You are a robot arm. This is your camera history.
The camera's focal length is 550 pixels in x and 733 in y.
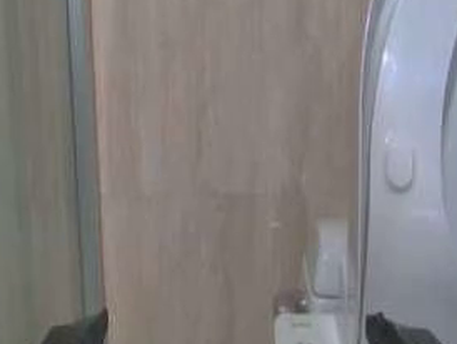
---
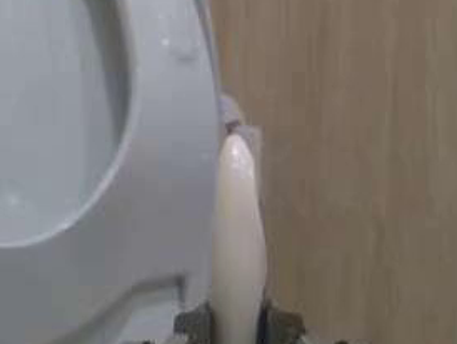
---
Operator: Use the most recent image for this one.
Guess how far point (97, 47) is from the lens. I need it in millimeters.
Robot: Roughly 472mm.
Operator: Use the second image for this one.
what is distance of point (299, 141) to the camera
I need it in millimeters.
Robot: Roughly 809mm.
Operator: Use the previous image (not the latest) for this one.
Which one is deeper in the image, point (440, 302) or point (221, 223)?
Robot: Point (221, 223).
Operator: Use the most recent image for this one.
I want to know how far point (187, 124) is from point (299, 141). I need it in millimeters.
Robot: Roughly 367mm.
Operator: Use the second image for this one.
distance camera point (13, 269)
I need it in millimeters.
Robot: Roughly 370mm.
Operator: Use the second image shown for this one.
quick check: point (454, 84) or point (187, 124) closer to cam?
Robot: Point (187, 124).
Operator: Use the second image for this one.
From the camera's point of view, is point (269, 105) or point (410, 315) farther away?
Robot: Point (269, 105).
